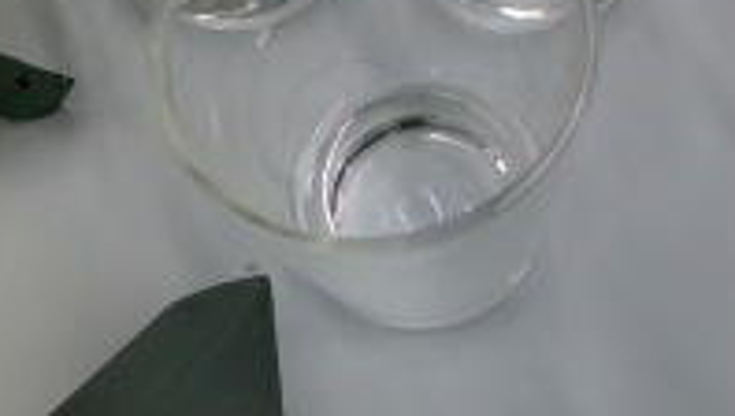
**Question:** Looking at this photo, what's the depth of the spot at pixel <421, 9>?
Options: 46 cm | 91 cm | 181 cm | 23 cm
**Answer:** 23 cm

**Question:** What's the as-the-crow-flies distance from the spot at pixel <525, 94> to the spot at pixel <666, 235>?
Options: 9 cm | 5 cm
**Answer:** 5 cm

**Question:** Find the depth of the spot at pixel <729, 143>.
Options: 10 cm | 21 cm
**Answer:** 21 cm

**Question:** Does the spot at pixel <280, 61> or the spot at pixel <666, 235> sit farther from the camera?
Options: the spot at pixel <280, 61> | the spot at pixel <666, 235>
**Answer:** the spot at pixel <280, 61>

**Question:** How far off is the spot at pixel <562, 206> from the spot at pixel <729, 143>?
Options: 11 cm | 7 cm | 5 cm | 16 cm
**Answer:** 5 cm

